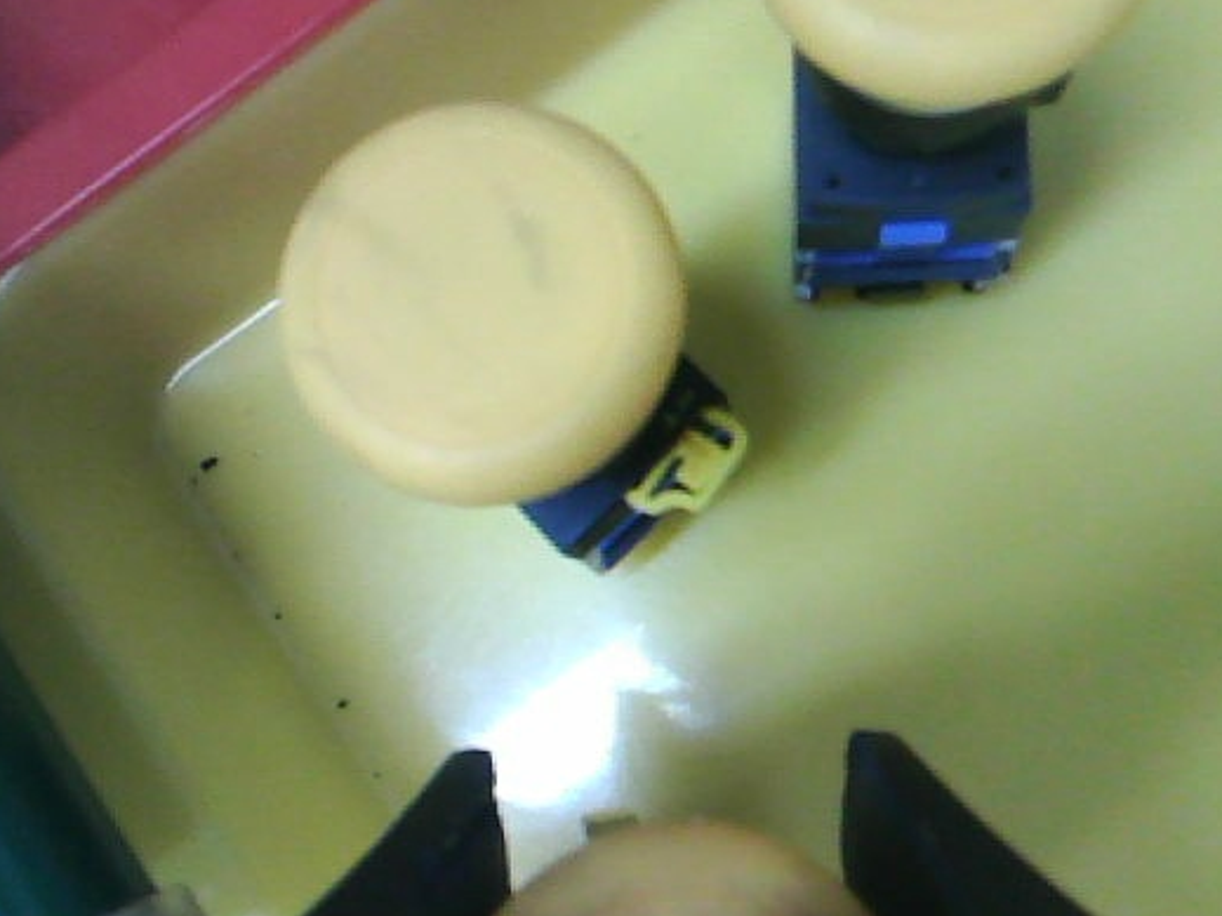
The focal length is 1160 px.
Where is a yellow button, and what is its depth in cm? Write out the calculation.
Pixel: (486, 290)
Opposite edges: (283, 303), (683, 303)
Size in pixels = 683 - 283 = 400 px
Real size ~ 3.8 cm
Distance = focal length * real size / size in pixels = 1160 * 3.8 / 400 = 11.0 cm
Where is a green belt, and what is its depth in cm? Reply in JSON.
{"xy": [24, 863], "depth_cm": 11.8}
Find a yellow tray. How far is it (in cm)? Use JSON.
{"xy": [1077, 526], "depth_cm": 16.9}
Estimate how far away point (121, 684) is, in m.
0.150
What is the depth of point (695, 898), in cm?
9.1
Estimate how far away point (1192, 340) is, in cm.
17.0
